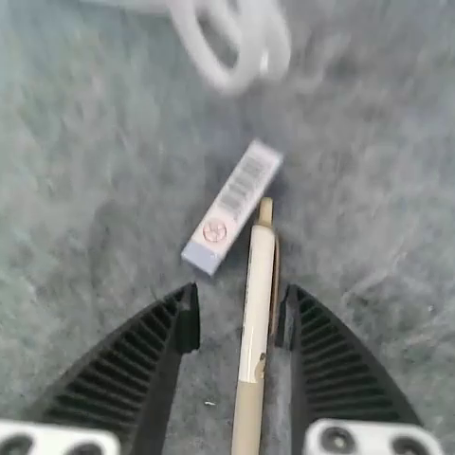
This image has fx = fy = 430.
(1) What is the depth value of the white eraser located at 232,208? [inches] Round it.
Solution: 7 inches
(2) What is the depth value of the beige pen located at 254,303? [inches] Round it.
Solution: 7 inches
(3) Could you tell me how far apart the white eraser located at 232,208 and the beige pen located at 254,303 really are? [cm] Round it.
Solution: 4 centimeters
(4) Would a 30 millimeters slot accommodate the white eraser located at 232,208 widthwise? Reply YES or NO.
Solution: YES
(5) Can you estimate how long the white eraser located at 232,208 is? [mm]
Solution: 61 millimeters
